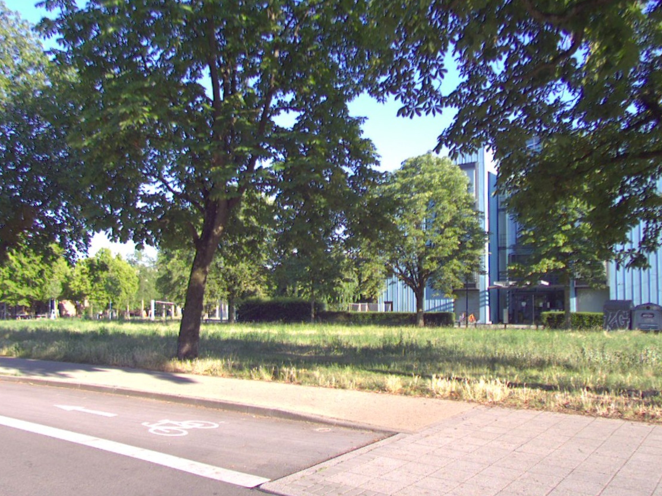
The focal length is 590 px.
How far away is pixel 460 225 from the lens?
35153mm

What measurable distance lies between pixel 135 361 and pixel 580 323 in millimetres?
31039

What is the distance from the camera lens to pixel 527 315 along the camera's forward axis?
5082cm

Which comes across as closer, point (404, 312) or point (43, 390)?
point (43, 390)

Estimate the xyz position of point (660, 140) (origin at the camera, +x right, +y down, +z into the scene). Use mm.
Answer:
(6065, -1895, 11610)

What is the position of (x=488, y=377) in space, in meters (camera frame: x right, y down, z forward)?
(2.64, 2.12, 10.05)

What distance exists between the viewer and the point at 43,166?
1742 centimetres

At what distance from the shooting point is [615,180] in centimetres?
1073

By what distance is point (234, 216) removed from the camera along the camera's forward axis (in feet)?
48.7

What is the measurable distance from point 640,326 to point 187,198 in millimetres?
25404

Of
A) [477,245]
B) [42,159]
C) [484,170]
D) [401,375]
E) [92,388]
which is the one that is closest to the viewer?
[92,388]

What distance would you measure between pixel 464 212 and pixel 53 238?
23365mm

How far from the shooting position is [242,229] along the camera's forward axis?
15138 millimetres

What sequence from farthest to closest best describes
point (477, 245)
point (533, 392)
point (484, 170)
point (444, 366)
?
point (484, 170) → point (477, 245) → point (444, 366) → point (533, 392)

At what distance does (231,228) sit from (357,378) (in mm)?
6462

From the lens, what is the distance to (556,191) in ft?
40.2

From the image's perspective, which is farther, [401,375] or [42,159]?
[42,159]

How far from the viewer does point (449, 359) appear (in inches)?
538

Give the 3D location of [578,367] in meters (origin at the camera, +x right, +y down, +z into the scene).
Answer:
(4.74, 2.25, 11.66)

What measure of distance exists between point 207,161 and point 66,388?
184 inches

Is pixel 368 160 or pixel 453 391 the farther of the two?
pixel 368 160

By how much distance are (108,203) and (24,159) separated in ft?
27.6

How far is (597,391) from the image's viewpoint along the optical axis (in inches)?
316
